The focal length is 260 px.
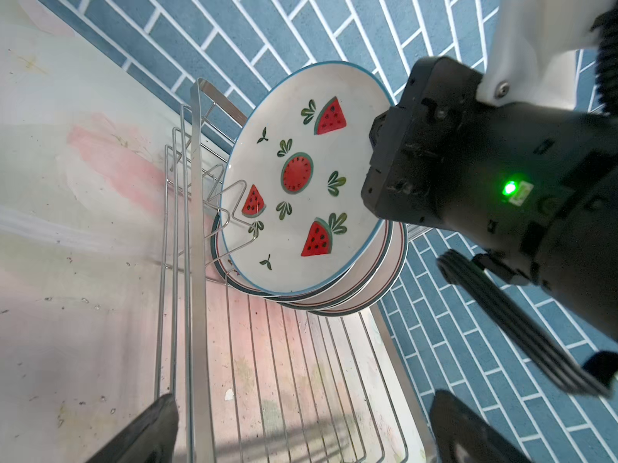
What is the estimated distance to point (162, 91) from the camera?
44.1cm

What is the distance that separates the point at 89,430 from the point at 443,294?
2.534ft

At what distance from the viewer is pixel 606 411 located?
1.576 ft

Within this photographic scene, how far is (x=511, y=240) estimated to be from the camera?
77 millimetres

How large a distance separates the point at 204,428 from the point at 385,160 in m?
0.128

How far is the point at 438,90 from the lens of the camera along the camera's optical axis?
9.2cm

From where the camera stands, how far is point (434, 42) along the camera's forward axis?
0.481 m

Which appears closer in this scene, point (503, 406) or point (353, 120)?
point (353, 120)

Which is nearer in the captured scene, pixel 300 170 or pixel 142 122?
pixel 300 170

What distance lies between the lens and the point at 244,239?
10.76 inches

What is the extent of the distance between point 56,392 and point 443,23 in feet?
2.115

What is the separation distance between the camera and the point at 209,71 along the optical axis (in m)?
0.437

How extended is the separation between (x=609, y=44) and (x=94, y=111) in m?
0.406

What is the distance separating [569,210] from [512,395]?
0.724 metres

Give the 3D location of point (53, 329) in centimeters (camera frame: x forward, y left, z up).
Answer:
(17.1, 17.7, -6.3)

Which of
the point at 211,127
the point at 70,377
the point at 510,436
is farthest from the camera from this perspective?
the point at 510,436

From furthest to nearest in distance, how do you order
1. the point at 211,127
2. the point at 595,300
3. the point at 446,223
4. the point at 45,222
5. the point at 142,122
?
1. the point at 211,127
2. the point at 142,122
3. the point at 45,222
4. the point at 446,223
5. the point at 595,300

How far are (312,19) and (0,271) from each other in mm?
461

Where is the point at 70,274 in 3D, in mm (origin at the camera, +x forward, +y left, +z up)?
(197, 186, -32)

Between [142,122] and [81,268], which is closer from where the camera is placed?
[81,268]

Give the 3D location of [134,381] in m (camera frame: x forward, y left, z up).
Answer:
(0.191, 0.136, -0.109)

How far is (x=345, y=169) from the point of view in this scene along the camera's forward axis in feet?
0.748

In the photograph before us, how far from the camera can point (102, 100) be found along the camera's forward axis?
32.3cm
